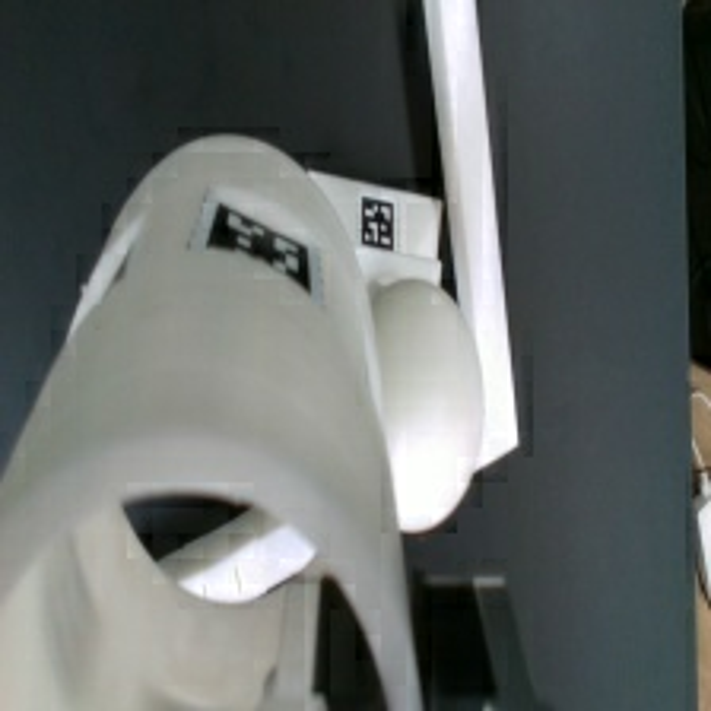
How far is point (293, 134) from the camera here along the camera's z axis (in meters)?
0.307

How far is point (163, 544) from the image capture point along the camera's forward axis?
33.2cm

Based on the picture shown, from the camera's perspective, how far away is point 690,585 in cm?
40.5

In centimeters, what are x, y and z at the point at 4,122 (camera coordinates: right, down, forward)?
(-20.1, -7.2, 28.3)

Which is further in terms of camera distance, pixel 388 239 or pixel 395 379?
pixel 388 239

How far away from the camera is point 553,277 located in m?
0.347

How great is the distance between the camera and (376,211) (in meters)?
0.306

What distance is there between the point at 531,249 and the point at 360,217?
0.123 metres

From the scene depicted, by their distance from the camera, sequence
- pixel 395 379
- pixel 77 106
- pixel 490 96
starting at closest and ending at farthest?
pixel 395 379, pixel 77 106, pixel 490 96

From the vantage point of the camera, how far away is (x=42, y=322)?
30.1 cm

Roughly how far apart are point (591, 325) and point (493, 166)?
0.100 meters

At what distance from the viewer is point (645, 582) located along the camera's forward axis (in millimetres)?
396

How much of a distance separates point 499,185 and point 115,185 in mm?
239

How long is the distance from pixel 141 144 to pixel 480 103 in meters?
0.199

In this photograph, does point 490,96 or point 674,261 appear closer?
point 490,96

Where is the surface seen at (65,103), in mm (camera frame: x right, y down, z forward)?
(-168, -79, 286)

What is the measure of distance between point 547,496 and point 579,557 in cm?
4.1

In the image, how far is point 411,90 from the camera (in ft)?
1.030

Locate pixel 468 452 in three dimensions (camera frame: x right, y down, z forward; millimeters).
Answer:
(43, 23, 200)

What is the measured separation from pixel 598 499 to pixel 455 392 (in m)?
0.236

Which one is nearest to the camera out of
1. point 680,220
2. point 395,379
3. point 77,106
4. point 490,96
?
point 395,379

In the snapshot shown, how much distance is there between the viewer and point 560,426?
14.35 inches

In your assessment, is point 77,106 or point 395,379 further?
point 77,106
